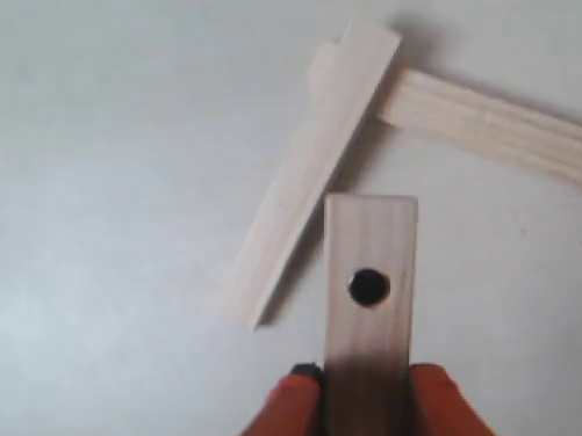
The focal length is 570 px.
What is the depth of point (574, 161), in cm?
17.2
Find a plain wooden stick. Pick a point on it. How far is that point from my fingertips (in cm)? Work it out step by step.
Where the fingertips would meet: pixel (367, 406), depth ~ 12.0 cm
Plain wooden stick: pixel (496, 128), depth ~ 17.8 cm
Ahead = object depth - fingertip depth = 17.8 - 12.0 = 5.8 cm
Right of the fingertips ~ 4.0 cm
Down from the fingertips ~ -7.1 cm
Distance = sqrt(ahead**2 + right**2 + down**2) = sqrt(5.8**2 + 4.0**2 + (-7.1)**2) = 10.0 cm
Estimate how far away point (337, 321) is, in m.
0.10
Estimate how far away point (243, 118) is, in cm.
20.6
